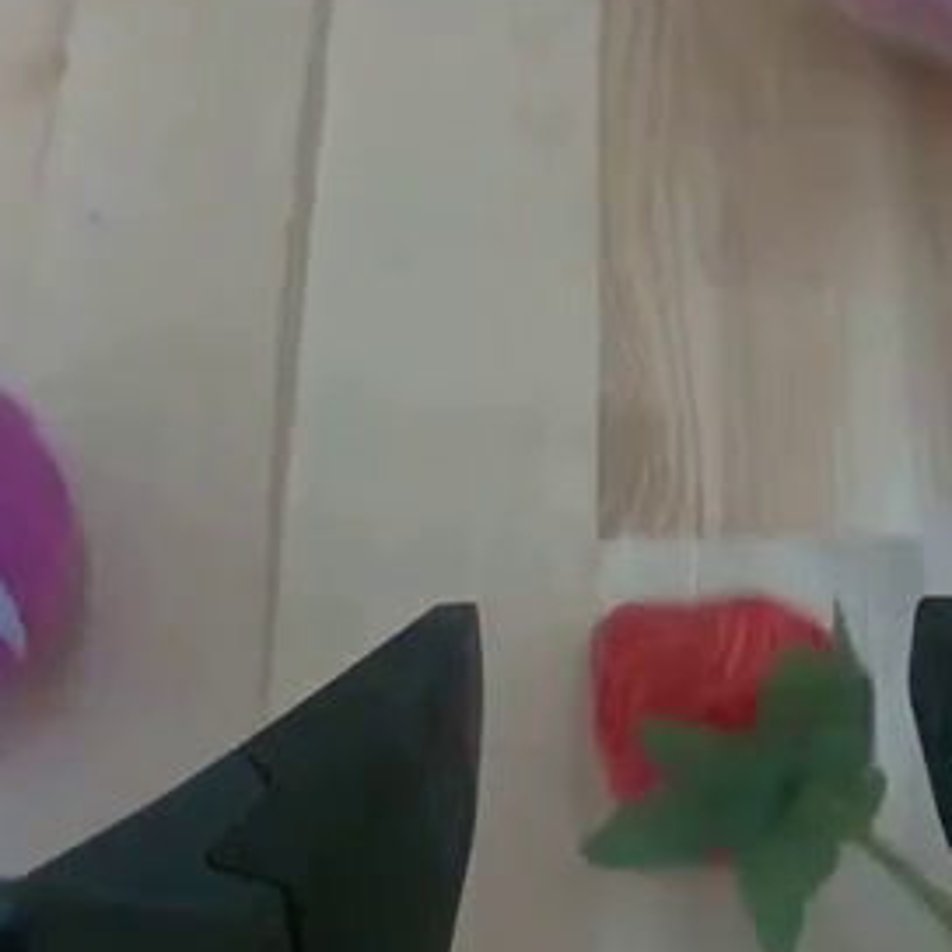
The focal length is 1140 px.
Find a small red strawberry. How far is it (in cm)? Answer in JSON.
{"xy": [701, 698], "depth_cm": 11.5}
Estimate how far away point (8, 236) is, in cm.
17.5
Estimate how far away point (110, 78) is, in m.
0.184
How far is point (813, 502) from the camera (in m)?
0.156
